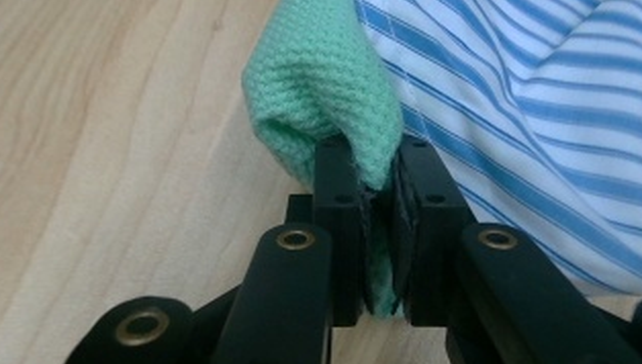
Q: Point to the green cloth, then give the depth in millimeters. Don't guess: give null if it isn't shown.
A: (315,95), 103 millimetres
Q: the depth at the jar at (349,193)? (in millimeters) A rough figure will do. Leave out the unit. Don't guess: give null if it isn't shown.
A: null
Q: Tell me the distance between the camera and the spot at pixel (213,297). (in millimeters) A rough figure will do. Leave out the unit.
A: 119
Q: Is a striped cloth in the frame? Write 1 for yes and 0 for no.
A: 1
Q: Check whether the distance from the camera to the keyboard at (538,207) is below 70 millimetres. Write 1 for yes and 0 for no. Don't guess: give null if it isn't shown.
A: null
